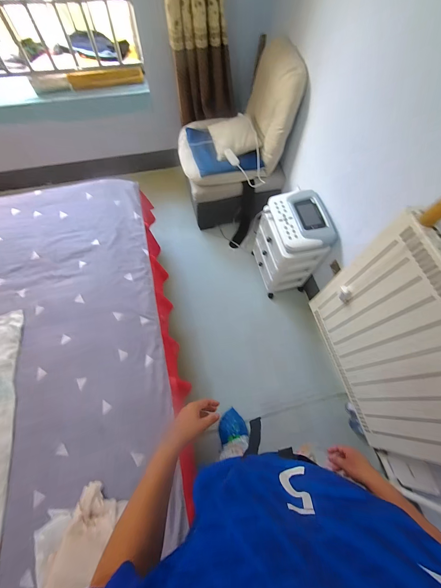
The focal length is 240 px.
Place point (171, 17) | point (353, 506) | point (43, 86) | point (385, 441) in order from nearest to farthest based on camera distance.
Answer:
point (353, 506) → point (385, 441) → point (171, 17) → point (43, 86)

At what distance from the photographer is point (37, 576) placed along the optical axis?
628 mm

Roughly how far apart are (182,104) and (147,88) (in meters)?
0.380

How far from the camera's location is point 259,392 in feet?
4.645

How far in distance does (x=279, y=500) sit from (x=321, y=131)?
1.428 metres

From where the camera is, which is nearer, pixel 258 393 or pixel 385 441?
pixel 385 441

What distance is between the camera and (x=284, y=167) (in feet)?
4.881

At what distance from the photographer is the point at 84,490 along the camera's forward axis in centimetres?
70.4

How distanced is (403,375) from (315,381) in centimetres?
55.5

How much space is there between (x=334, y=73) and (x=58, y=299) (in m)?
1.501

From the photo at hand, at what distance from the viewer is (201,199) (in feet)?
4.948

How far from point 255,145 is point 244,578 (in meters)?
1.650

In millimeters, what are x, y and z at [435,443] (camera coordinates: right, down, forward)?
(734, 510, 816)

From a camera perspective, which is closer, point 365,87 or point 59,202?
point 365,87

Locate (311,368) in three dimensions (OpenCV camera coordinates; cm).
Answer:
(53.7, 43.8, 140.3)

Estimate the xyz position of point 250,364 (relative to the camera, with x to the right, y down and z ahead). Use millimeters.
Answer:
(184, 438, 1488)

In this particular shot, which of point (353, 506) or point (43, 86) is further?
point (43, 86)

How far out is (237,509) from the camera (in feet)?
0.868

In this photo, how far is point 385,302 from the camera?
0.872 meters

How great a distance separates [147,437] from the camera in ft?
2.633

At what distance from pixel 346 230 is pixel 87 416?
133.0 cm

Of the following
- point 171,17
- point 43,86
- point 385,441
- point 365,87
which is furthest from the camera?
point 43,86

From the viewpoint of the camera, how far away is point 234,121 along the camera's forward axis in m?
1.501
